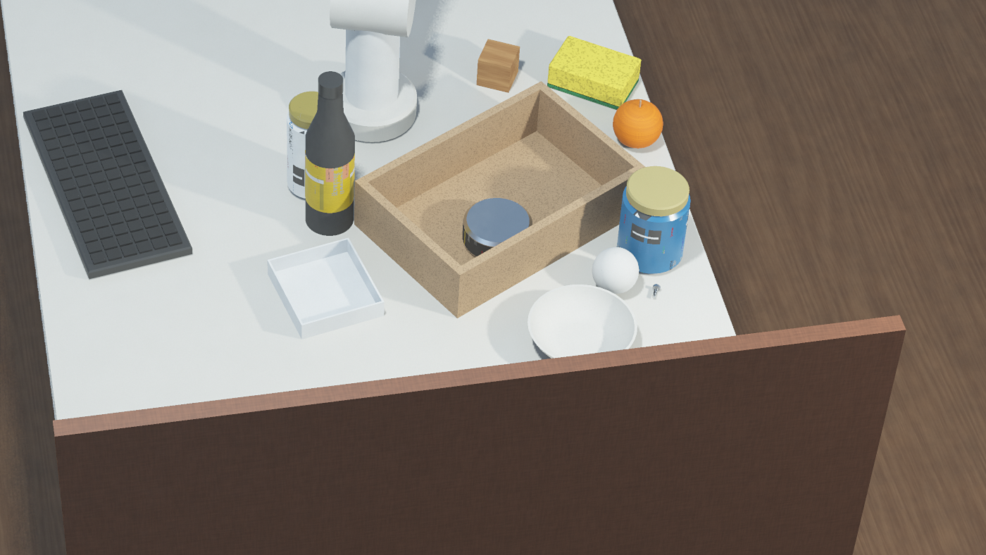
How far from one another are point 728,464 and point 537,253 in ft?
1.931

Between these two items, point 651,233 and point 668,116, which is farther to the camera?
point 668,116

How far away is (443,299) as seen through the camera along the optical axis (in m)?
3.219

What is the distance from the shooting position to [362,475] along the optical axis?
2.624m

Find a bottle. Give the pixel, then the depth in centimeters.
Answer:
(329, 162), 320.8 centimeters

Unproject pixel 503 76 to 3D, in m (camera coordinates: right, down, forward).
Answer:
(0.013, -0.261, 3.478)

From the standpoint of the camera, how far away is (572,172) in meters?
3.394

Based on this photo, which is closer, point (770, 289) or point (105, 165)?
point (105, 165)

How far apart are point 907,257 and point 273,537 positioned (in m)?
2.116

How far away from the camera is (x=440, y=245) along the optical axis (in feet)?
10.802

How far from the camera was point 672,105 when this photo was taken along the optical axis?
188.30 inches

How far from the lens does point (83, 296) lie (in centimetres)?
320.8

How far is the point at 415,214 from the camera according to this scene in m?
3.328

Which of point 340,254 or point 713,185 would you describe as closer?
point 340,254

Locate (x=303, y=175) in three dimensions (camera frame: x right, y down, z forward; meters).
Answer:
(-0.234, -0.125, 3.306)

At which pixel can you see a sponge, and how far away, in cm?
[594,72], 347.2 cm

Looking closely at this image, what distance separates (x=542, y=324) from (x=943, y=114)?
180.6cm

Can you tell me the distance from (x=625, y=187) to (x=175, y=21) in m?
0.682

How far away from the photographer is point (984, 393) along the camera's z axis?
4343mm
